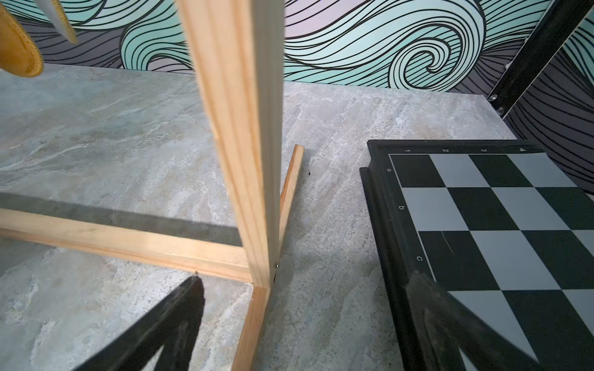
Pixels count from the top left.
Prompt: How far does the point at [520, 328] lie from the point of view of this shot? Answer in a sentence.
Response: Relative to the camera, the point at [520, 328] sits at a depth of 0.122m.

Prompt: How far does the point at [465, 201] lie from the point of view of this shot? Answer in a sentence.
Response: Relative to the camera, the point at [465, 201] sits at a depth of 0.179m.

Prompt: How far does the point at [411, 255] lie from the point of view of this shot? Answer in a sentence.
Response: Relative to the camera, the point at [411, 255] sits at a depth of 0.149m.

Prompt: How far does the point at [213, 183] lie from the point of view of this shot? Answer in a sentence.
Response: Relative to the camera, the point at [213, 183] sits at a depth of 0.241m.

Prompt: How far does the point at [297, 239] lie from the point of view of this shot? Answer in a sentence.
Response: Relative to the camera, the point at [297, 239] sits at a depth of 0.197m.

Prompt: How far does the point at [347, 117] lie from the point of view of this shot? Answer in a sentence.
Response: Relative to the camera, the point at [347, 117] sits at a depth of 0.335m.

